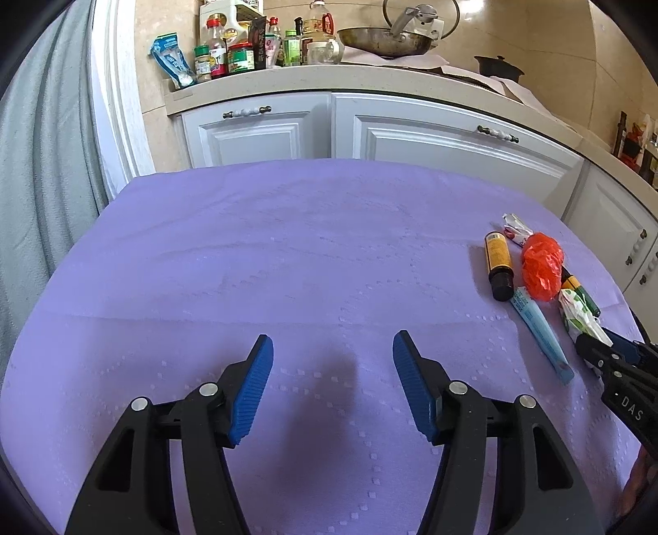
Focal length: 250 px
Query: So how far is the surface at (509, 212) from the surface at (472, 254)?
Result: 14.5 cm
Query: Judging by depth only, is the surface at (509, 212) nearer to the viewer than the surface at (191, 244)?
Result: nope
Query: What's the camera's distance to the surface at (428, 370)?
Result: 8.5 cm
